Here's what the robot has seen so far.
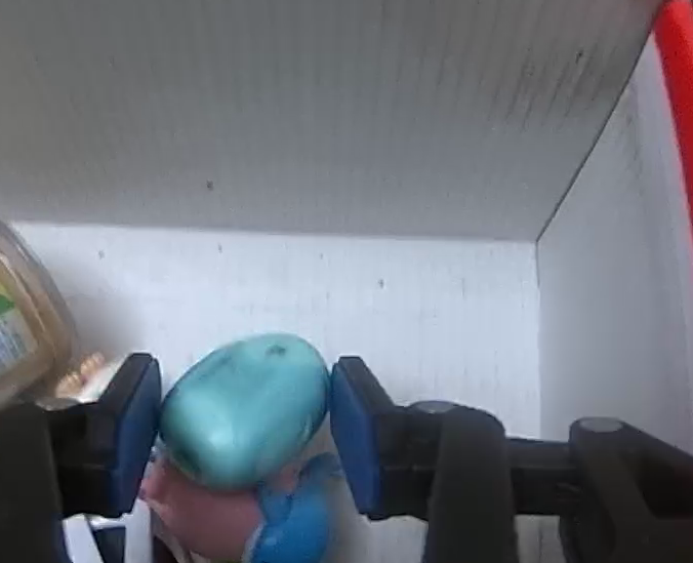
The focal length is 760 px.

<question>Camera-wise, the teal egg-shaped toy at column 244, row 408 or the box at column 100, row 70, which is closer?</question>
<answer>teal egg-shaped toy</answer>
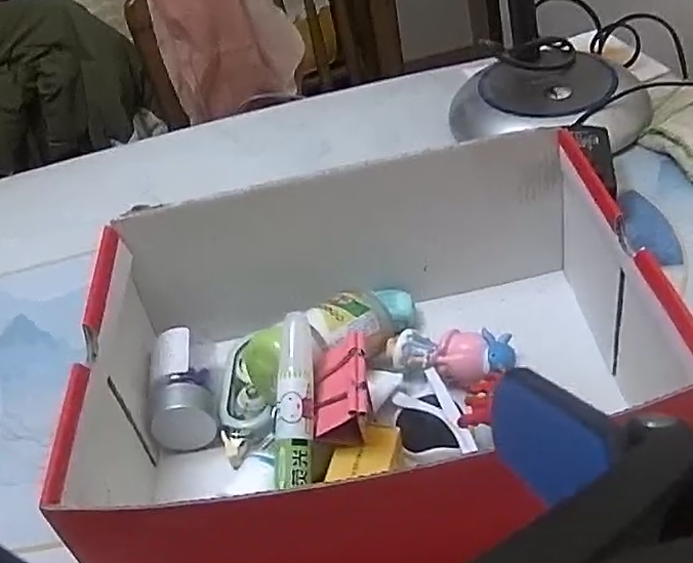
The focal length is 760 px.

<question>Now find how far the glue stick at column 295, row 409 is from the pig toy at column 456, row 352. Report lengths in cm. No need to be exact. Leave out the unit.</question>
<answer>10</answer>
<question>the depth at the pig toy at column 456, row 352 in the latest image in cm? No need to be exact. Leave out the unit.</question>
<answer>43</answer>
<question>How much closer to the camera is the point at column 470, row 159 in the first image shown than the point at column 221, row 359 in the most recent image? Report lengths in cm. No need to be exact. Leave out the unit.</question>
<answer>31</answer>
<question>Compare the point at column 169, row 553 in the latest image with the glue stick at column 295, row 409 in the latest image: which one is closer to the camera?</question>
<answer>point at column 169, row 553 in the latest image</answer>
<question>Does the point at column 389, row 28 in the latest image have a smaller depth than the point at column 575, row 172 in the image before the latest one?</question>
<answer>No.</answer>
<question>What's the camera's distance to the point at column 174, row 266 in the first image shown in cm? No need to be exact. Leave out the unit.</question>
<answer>22</answer>
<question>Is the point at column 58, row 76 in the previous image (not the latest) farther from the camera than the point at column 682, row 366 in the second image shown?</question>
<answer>No.</answer>
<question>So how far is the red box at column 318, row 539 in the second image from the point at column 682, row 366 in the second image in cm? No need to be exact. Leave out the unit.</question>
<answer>17</answer>
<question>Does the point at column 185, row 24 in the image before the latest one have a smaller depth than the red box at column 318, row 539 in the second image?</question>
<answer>Yes.</answer>
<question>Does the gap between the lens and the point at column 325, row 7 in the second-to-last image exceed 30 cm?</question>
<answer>No.</answer>
